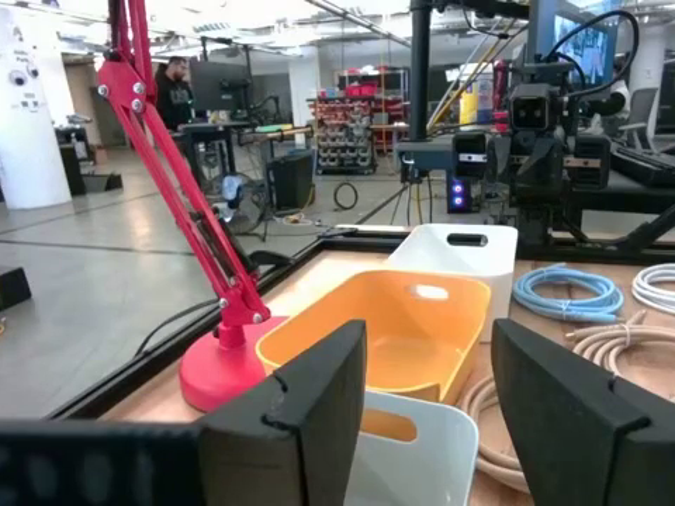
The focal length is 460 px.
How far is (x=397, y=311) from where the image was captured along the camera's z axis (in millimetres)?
464

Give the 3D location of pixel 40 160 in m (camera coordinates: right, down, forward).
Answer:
(-2.411, -0.750, 3.936)

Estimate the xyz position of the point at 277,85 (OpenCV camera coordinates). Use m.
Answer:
(-0.548, -1.573, 4.341)

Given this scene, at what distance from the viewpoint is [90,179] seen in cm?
435.8

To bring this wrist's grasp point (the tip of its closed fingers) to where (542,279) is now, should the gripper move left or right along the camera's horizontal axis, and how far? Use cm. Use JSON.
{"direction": "right", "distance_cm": 23.7}

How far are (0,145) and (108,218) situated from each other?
3.373 ft

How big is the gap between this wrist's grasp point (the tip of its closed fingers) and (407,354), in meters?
0.348

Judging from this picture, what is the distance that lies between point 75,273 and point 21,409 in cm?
120.0

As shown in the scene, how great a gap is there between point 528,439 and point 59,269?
127.66 inches

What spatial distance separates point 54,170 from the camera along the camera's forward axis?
4.026 m

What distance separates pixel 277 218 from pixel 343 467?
3235 millimetres

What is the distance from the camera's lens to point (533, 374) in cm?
7.8

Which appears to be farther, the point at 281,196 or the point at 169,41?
the point at 169,41

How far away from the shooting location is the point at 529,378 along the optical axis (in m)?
0.079

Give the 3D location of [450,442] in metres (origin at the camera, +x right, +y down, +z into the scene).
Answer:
(0.060, 0.100, 0.233)

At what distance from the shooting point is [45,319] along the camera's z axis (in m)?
2.308

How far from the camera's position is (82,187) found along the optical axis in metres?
4.352

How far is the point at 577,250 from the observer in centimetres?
62.4

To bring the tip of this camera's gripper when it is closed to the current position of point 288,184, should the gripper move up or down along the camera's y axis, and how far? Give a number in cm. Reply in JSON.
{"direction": "up", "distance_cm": 52.0}

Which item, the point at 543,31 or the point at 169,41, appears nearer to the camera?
the point at 543,31

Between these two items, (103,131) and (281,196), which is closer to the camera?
(281,196)

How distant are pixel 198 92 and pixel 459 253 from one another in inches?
145.03

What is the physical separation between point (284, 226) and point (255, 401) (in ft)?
10.077

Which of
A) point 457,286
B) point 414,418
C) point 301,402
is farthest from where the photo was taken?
point 457,286

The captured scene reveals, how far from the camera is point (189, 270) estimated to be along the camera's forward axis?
2615 mm

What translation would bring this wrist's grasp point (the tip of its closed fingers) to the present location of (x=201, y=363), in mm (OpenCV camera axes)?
(-142, 80, 316)

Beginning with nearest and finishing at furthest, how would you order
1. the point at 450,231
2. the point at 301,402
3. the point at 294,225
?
the point at 301,402
the point at 450,231
the point at 294,225
